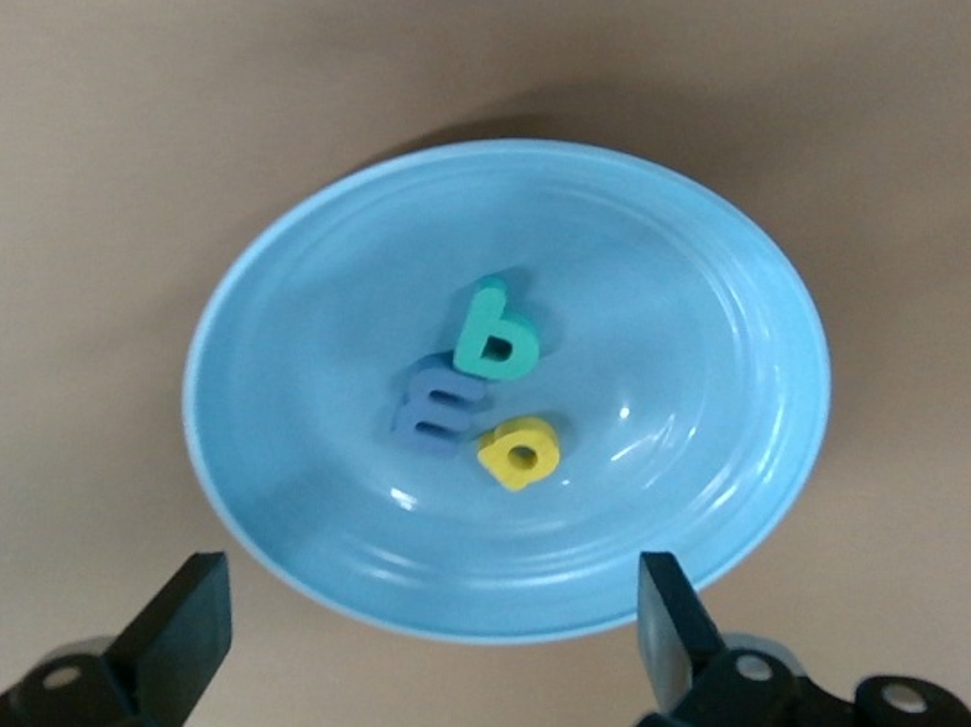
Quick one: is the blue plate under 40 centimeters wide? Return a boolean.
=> true
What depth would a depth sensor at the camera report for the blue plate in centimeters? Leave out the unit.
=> 22.7
